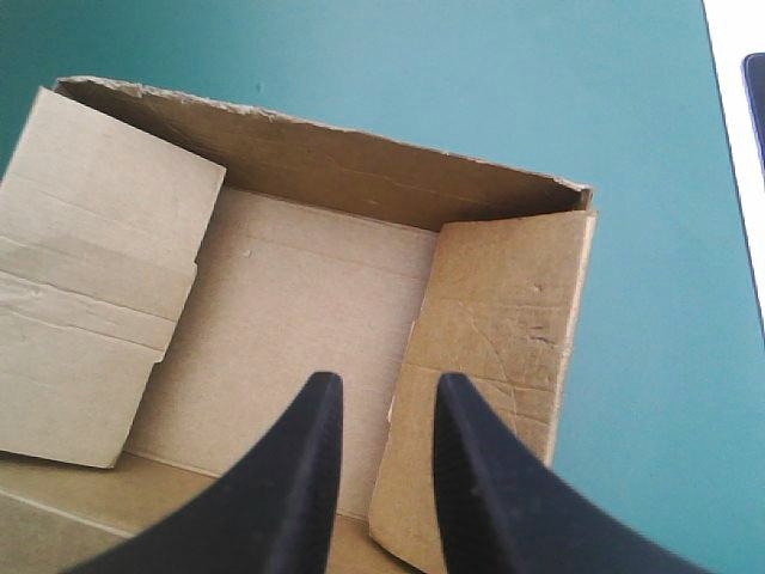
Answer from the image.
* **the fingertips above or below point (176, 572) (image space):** above
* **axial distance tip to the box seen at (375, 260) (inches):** 10.0
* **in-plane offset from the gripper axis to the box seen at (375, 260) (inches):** 0.2 to the left, then 2.5 down
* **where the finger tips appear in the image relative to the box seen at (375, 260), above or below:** below
